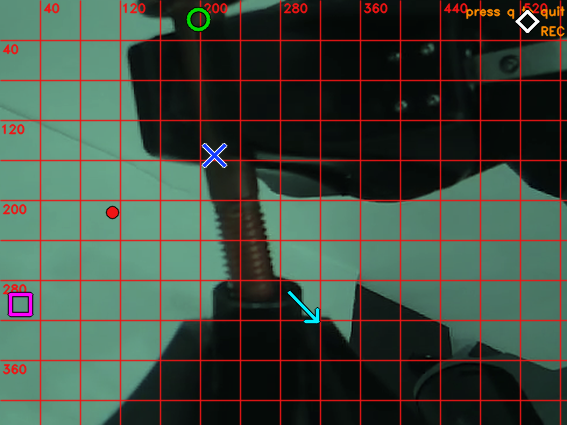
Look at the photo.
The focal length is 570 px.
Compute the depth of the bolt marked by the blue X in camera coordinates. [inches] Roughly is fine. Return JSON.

{"value_in": 4}

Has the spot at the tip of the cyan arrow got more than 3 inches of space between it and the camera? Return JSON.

{"value": true}

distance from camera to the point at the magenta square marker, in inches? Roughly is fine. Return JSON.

{"value_in": 19}

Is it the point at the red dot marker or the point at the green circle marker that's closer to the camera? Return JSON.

{"value": "point at the green circle marker"}

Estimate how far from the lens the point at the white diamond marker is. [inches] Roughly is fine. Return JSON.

{"value_in": 6}

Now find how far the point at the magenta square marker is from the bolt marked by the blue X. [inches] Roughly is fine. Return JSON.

{"value_in": 18}

